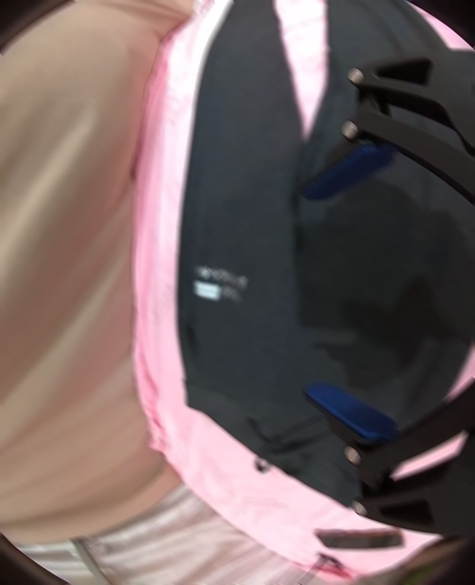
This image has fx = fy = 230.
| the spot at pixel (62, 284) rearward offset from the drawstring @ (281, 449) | 48 mm |
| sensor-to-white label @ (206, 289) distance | 272 mm |
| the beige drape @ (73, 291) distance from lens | 290 mm |
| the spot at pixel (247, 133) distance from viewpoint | 198 mm |
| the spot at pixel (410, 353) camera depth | 126 mm |
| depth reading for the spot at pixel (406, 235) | 118 mm |
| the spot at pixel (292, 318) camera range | 198 mm |
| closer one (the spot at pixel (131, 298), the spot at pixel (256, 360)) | The spot at pixel (256, 360) |
